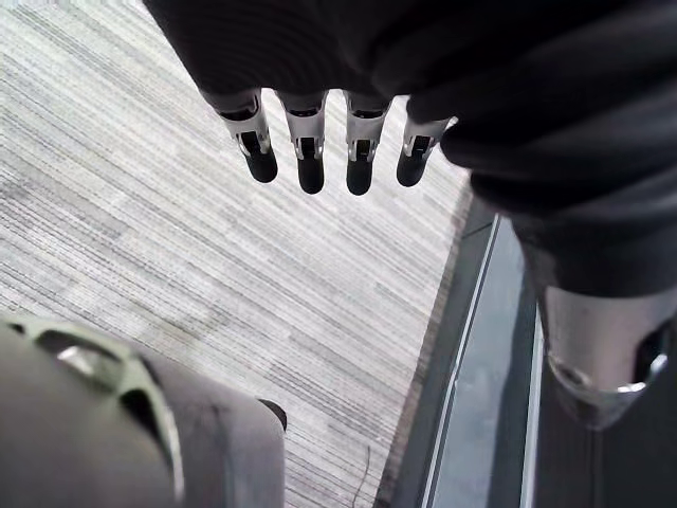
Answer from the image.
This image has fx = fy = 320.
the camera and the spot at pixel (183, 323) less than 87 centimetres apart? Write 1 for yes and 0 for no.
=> 1
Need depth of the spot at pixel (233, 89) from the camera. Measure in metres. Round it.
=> The camera sees the spot at pixel (233, 89) at a depth of 0.09 metres.
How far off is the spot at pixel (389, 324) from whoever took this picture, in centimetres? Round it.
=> The spot at pixel (389, 324) sits 64 centimetres from the camera.
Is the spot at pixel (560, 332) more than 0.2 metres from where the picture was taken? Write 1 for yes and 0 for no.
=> 0
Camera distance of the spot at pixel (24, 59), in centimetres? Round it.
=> The spot at pixel (24, 59) is at a depth of 51 centimetres.
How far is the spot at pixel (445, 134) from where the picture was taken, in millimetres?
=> The distance from the camera to the spot at pixel (445, 134) is 72 millimetres.
